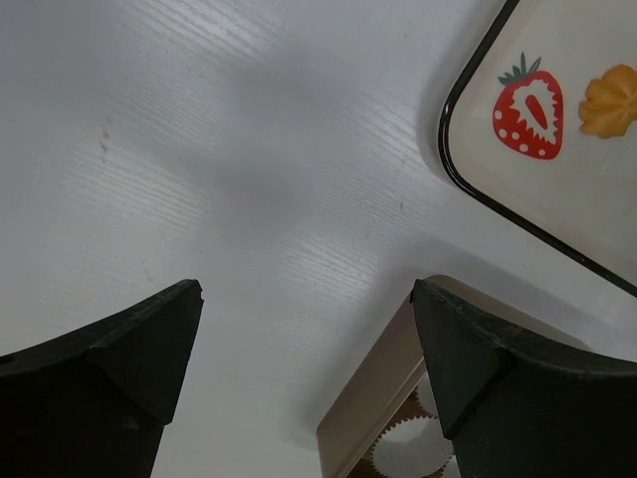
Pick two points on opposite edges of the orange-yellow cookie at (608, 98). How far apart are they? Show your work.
Physical span ~ 4.1 cm
Edges: (608, 72), (608, 137)
Apparent span = 137 - 72 = 65 px
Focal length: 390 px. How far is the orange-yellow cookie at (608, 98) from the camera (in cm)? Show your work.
Depth = focal length * physical span / apparent span = 390 * 4.1 / 65 = 24.6 cm
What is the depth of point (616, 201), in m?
0.273
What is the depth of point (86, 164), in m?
0.219
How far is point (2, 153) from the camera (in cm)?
21.1
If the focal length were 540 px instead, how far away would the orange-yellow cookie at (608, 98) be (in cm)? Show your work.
Depth = focal length * physical span / apparent span = 540 * 4.1 / 65 = 34.1 cm
